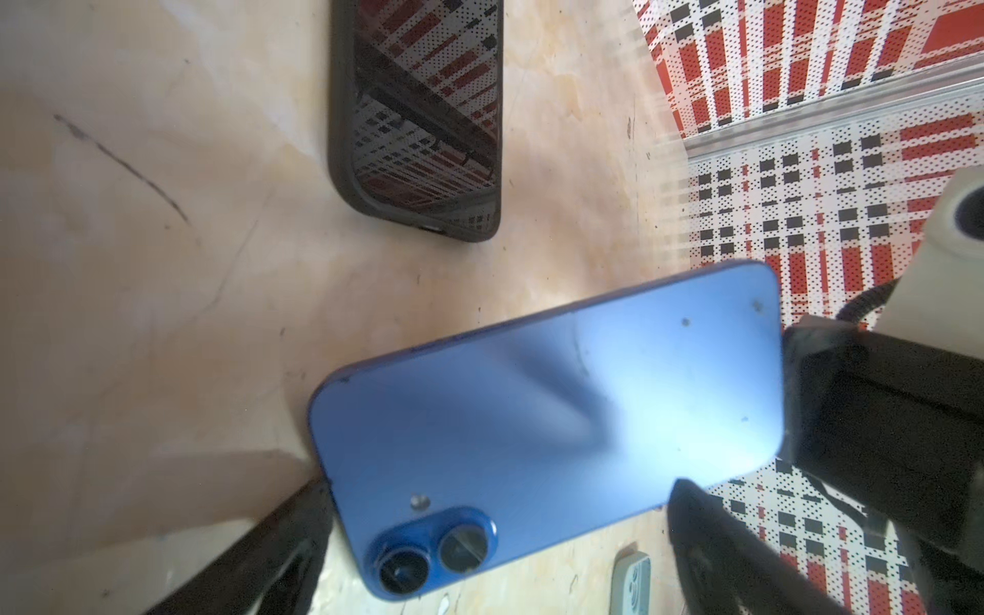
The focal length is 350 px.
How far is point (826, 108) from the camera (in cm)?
58.2
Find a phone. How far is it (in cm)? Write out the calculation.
Pixel: (514, 434)
Opposite edges: (334, 496), (781, 351)
Size in the image = sqrt((781 - 334)**2 + (496 - 351)**2) = 470 px
Physical size ~ 14.5 cm
Distance from the camera = focal length * physical size / size in the image = 350 * 14.5 / 470 = 10.8 cm
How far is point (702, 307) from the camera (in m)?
0.108
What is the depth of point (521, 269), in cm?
18.4
